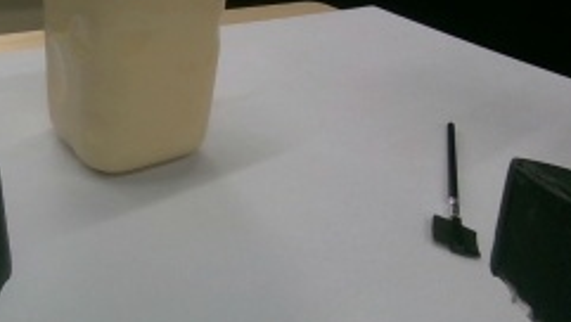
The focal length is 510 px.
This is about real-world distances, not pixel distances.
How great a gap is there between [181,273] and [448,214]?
0.559 ft

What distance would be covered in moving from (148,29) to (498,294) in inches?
8.41

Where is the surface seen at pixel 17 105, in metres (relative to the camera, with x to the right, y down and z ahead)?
(-0.184, -0.038, 0.327)

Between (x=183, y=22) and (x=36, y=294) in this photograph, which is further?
(x=183, y=22)

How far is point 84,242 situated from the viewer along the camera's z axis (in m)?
0.234

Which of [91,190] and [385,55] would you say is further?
[385,55]

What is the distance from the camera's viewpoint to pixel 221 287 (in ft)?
0.759

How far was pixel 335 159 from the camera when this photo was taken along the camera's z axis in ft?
1.150

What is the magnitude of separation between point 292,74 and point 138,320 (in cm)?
30.3

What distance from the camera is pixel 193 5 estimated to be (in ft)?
0.833

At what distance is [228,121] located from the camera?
0.366 meters

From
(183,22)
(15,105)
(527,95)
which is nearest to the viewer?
(183,22)

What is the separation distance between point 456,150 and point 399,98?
0.275 feet

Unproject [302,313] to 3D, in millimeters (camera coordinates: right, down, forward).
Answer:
(6, 66, 229)

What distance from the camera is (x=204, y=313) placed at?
0.712ft

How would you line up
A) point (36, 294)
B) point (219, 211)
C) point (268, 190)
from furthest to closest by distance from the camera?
point (268, 190) → point (219, 211) → point (36, 294)

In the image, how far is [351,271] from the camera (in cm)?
26.1

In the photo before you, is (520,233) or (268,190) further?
(268,190)

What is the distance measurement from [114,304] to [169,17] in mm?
137

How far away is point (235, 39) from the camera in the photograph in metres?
0.520

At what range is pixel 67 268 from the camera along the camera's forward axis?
21.8 cm

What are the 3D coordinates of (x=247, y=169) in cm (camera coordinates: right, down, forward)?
(-2.4, 0.5, 31.9)
